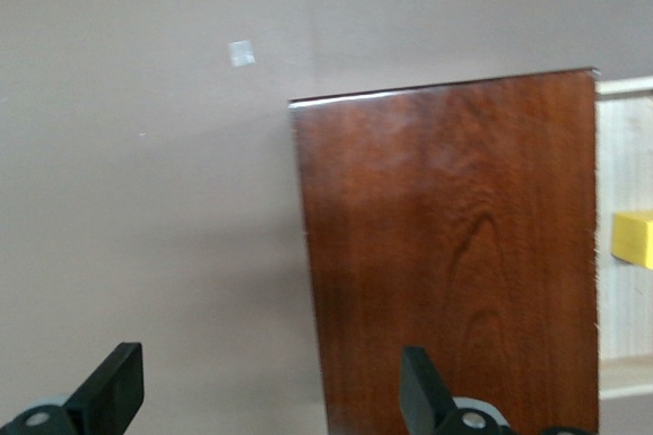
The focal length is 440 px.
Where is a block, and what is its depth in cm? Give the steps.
Location: (635, 240)
Edges: (634, 211), (634, 263)
Apparent size = 263 - 211 = 52 px
Actual size ~ 5.4 cm
Depth = focal length * actual size / apparent size = 440 * 5.4 / 52 = 45.7 cm
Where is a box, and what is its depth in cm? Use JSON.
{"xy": [449, 253], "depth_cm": 38.1}
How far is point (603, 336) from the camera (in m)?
0.50
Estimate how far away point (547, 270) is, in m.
0.39
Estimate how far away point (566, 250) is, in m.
0.38
